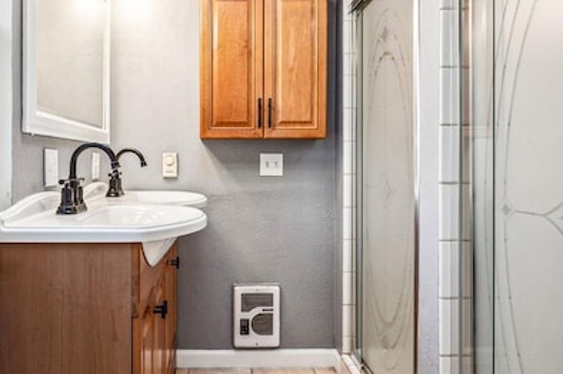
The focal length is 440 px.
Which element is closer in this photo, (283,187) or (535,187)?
(535,187)

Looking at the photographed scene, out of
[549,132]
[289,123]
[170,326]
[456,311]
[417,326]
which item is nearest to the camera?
[549,132]

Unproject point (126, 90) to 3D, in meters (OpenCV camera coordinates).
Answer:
(-0.81, -0.50, 2.18)

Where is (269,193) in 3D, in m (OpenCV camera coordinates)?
(-0.07, 0.03, 2.31)

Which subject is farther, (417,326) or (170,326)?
(170,326)

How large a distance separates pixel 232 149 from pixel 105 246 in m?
1.29

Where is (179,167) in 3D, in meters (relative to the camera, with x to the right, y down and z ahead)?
(-0.54, -0.10, 2.23)

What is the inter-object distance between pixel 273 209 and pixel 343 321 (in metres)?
0.65

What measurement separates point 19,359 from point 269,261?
1.43m

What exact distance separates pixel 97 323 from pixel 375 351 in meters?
1.31

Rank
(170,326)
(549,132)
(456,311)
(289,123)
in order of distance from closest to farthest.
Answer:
(549,132)
(456,311)
(170,326)
(289,123)

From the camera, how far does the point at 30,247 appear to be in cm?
102

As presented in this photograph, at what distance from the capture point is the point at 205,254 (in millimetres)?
2278

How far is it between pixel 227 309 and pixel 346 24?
1.56 metres

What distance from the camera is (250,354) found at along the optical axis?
2.31 metres

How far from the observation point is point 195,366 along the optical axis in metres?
2.26

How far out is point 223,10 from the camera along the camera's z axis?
80.7 inches

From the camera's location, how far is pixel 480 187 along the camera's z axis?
3.56ft

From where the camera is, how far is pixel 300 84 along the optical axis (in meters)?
2.12

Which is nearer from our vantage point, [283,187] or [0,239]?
[0,239]

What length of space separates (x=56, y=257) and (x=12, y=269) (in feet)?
0.38

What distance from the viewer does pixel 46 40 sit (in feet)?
4.33

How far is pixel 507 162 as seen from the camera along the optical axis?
3.25 feet
